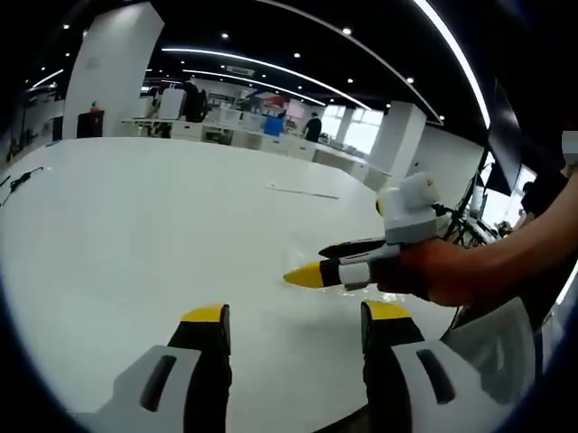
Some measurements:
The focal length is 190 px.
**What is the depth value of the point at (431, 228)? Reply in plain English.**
The distance from the camera to the point at (431, 228) is 0.166 m.

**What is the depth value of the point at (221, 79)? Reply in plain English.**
The distance from the camera to the point at (221, 79) is 4.318 m.

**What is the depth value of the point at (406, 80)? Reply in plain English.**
The distance from the camera to the point at (406, 80) is 2.544 m.

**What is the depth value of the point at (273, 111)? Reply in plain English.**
The distance from the camera to the point at (273, 111) is 5.254 m.

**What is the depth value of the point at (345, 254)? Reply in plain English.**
The distance from the camera to the point at (345, 254) is 0.264 m.

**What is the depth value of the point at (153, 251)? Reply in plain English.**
The distance from the camera to the point at (153, 251) is 0.227 m.

